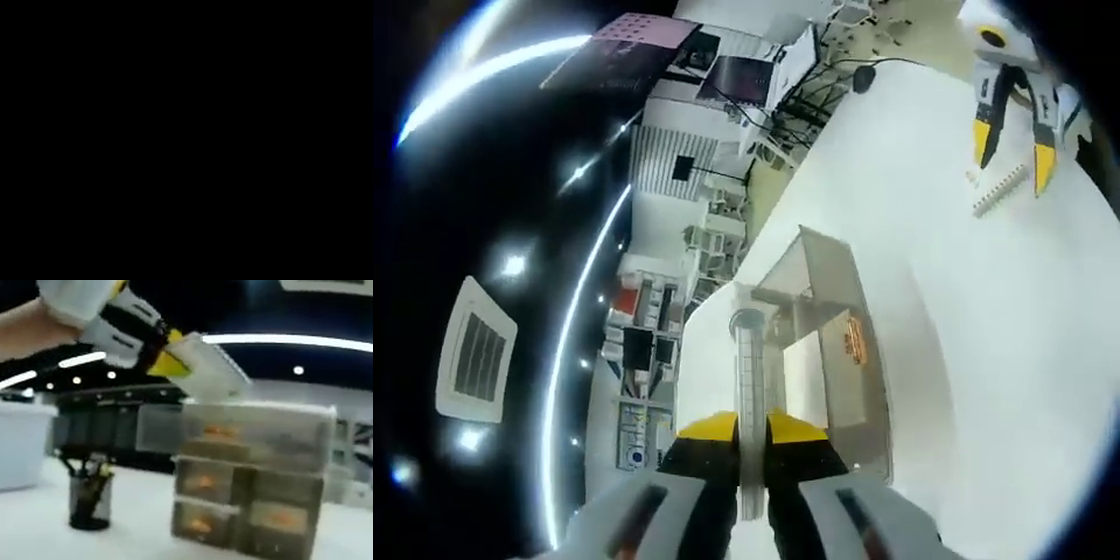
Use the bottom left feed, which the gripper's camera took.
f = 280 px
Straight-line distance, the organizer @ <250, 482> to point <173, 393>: 5.28 m.
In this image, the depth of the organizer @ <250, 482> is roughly 0.38 m.
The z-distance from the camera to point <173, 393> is 5.60 m.
